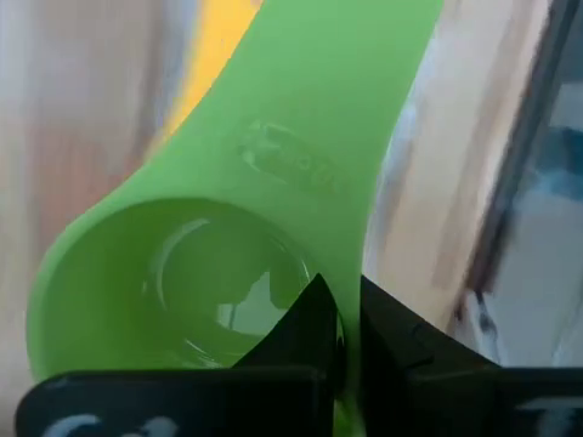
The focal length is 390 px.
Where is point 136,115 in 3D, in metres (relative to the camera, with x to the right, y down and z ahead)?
(-0.067, -0.045, 0.173)

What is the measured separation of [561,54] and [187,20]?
0.193 m

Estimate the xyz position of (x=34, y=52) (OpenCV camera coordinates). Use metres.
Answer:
(-0.103, -0.067, 0.160)

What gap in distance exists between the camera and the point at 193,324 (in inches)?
5.19

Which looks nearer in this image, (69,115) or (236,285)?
(236,285)

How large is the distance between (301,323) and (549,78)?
0.215 metres

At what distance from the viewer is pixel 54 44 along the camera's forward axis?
0.161 metres

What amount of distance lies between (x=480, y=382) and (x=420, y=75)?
18.4 cm

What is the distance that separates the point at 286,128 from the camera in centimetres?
7.5

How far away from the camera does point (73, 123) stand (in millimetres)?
168

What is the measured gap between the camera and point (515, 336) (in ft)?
0.789

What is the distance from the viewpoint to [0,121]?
163 mm

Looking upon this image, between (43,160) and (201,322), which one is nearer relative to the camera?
(201,322)

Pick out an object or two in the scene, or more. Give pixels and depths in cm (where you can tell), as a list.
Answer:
- handle (334, 109)
- green cup (202, 285): 12.9 cm

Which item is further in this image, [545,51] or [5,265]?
[545,51]

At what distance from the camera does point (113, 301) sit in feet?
0.378

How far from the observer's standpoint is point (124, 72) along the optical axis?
0.168 metres

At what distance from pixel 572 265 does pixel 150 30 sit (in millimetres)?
271
